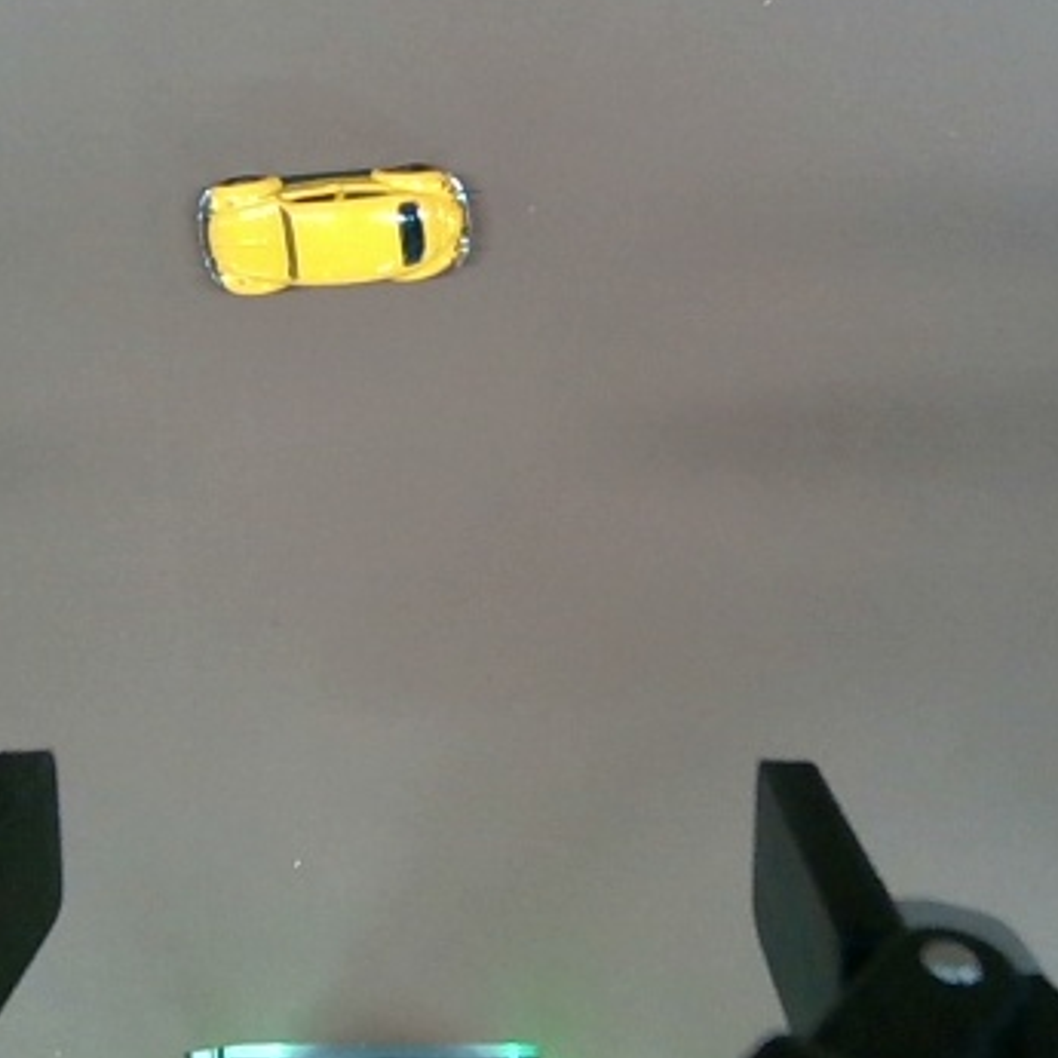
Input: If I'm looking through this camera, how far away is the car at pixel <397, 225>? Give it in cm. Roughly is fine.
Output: It's 47 cm away.
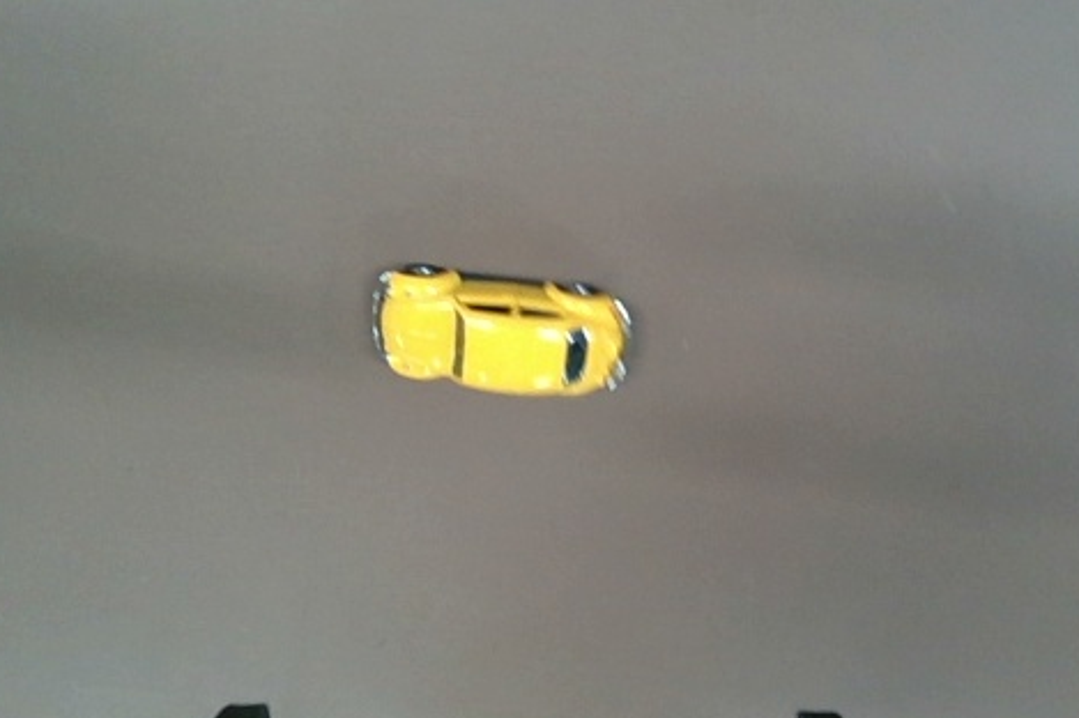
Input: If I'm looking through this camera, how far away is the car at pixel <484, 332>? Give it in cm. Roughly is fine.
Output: It's 36 cm away.
